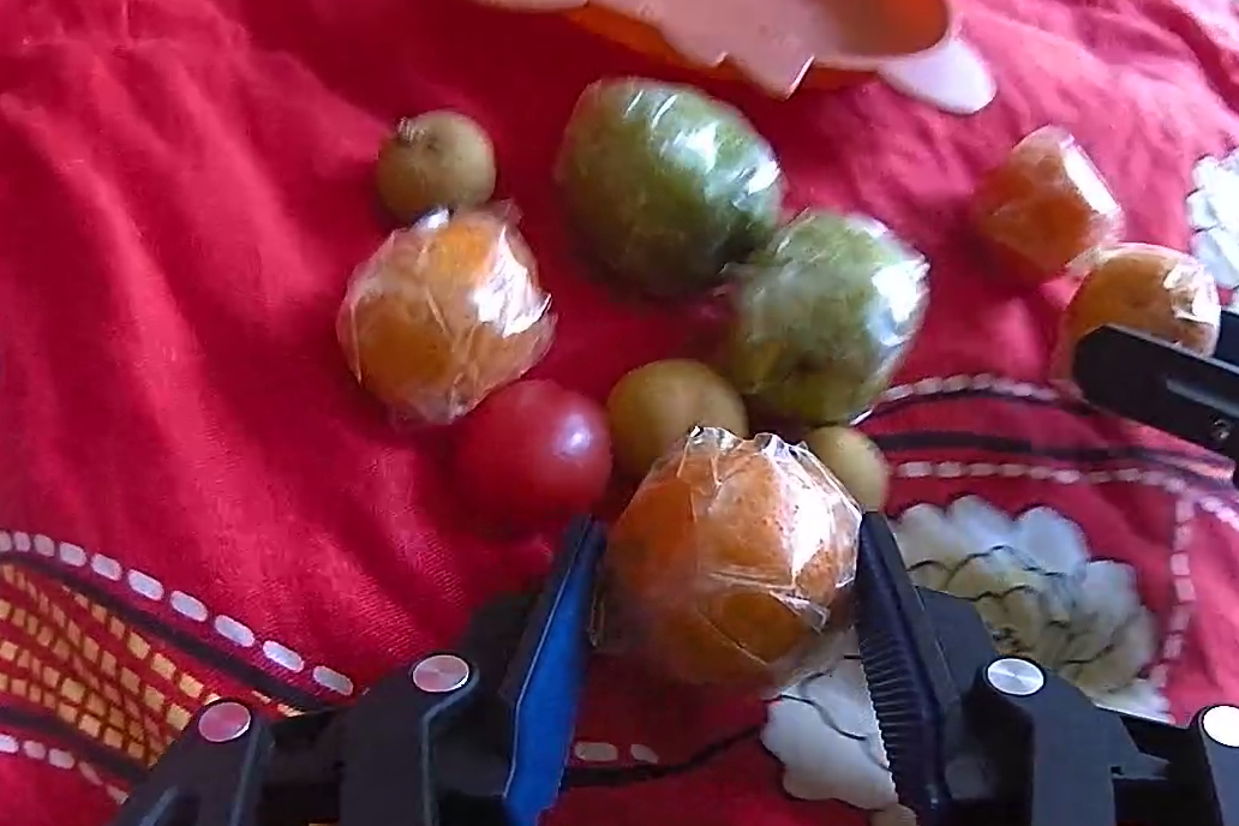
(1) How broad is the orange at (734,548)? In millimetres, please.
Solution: 39 mm.
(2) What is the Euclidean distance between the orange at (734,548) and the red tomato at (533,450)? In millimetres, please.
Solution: 44 mm.
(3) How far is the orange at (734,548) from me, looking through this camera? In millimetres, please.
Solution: 99 mm.
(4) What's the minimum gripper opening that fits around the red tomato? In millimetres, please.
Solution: 28 mm.
